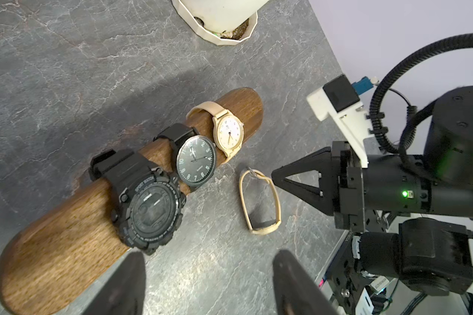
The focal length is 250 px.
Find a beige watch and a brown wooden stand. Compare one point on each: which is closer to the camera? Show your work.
Beige watch: at (227, 124), depth: about 23.3 cm
Brown wooden stand: at (55, 258), depth: about 14.9 cm
Comparison: 14.9 < 23.3
Closer to the camera: brown wooden stand
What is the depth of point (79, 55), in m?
0.273
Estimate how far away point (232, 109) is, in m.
0.253
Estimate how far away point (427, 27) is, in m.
0.501
